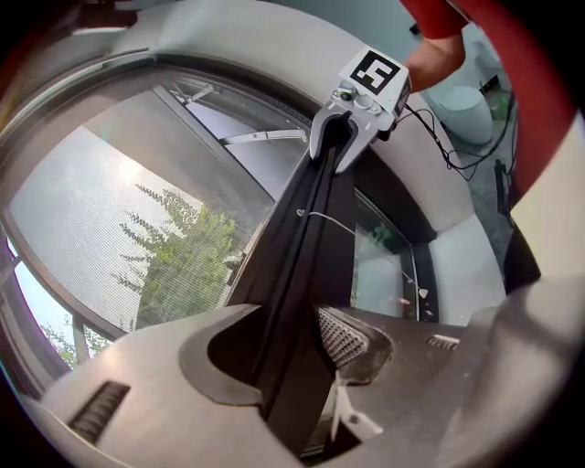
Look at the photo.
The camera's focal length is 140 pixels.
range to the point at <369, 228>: 64 cm
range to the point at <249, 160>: 49 cm
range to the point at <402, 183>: 39 cm
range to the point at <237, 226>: 50 cm
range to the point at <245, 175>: 52 cm
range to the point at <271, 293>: 10 cm
